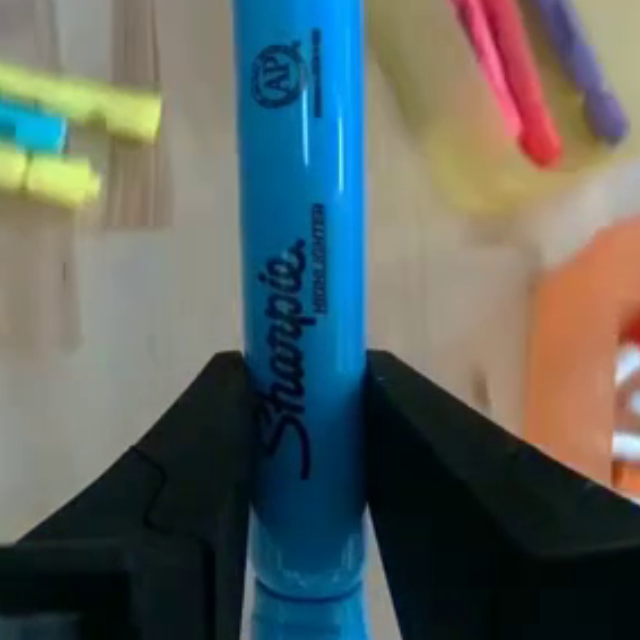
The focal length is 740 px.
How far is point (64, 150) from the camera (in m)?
0.312
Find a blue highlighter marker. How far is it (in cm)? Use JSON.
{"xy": [297, 159], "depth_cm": 9.2}
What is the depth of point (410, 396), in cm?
8.9
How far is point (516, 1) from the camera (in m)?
0.386
